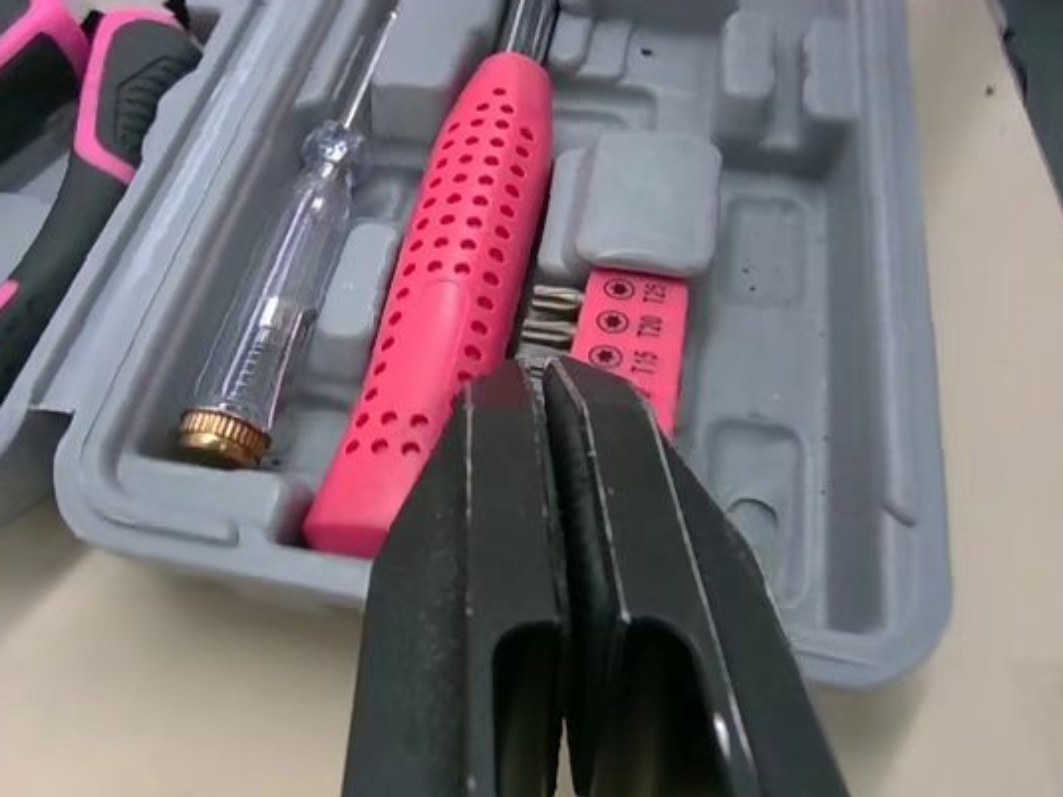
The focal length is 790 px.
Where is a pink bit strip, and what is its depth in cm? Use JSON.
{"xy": [634, 340], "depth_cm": 11.6}
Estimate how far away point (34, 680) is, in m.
0.116
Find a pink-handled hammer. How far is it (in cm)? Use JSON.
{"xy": [440, 299], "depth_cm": 11.9}
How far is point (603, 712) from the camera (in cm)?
6.1
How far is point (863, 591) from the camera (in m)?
0.100
